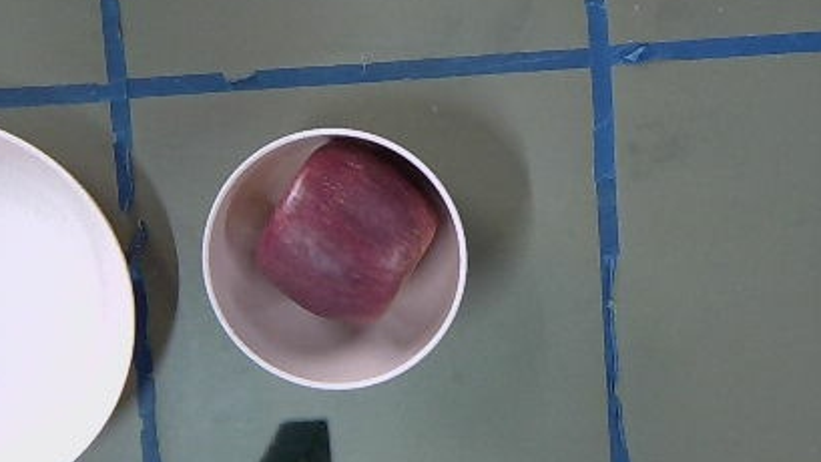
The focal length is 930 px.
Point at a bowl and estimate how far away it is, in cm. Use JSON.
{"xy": [302, 348], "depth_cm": 44.3}
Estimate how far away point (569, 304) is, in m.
0.474
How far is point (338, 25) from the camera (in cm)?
46.5
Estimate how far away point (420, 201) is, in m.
0.425
